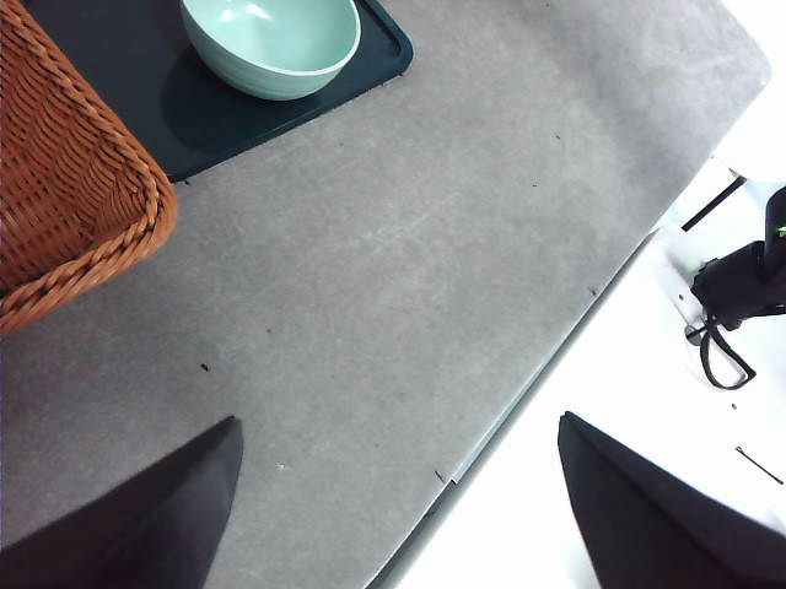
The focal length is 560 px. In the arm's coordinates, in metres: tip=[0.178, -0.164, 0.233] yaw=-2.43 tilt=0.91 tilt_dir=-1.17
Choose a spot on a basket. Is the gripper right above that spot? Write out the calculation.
Basket: at (75, 195)
Going straight down, the gripper lands at: (261, 528)
Gap right in the picture: about -0.124 m
Gap up in the picture: about 0.162 m
Picture right, in the arm's axes = (cos(yaw), sin(yaw)) = (cos(-2.43), sin(-2.43)) = (-0.757, -0.653)
Picture up, in the arm's axes = (-sin(yaw), cos(yaw)) = (0.653, -0.757)
Move = gap right * picture right + gap up * picture up = -0.124 * (-0.757, -0.653) + 0.162 * (0.653, -0.757) = (0.200, -0.042) m
Target = tip + move = (0.178, -0.164) + (0.200, -0.042) = (0.378, -0.206) m
Distance to move = sqrt(0.200^2 + (-0.042)^2) = 0.204 m
Lined up (within 0.02 m)? 0.204 >= 0.02, so no
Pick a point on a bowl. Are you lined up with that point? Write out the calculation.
Bowl: at (269, 43)
Going straight down, the gripper lands at: (261, 528)
Gap right in the picture: about -0.036 m
Gap up in the picture: about 0.338 m
Picture right, in the arm's axes = (cos(yaw), sin(yaw)) = (cos(-2.43), sin(-2.43)) = (-0.757, -0.653)
Picture up, in the arm's axes = (-sin(yaw), cos(yaw)) = (0.653, -0.757)
Move = gap right * picture right + gap up * picture up = -0.036 * (-0.757, -0.653) + 0.338 * (0.653, -0.757) = (0.248, -0.232) m
Target = tip + move = (0.178, -0.164) + (0.248, -0.232) = (0.426, -0.396) m
Distance to move = sqrt(0.248^2 + (-0.232)^2) = 0.340 m
Lined up (within 0.02 m)? 0.340 >= 0.02, so no
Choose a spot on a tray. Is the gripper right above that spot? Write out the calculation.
Tray: at (149, 100)
Going straight down, the gripper lands at: (261, 528)
Gap right in the picture: about -0.104 m
Gap up in the picture: about 0.253 m
Picture right, in the arm's axes = (cos(yaw), sin(yaw)) = (cos(-2.43), sin(-2.43)) = (-0.757, -0.653)
Picture up, in the arm's axes = (-sin(yaw), cos(yaw)) = (0.653, -0.757)
Move = gap right * picture right + gap up * picture up = -0.104 * (-0.757, -0.653) + 0.253 * (0.653, -0.757) = (0.244, -0.124) m
Target = tip + move = (0.178, -0.164) + (0.244, -0.124) = (0.422, -0.288) m
Distance to move = sqrt(0.244^2 + (-0.124)^2) = 0.274 m
Lined up (within 0.02 m)? 0.274 >= 0.02, so no
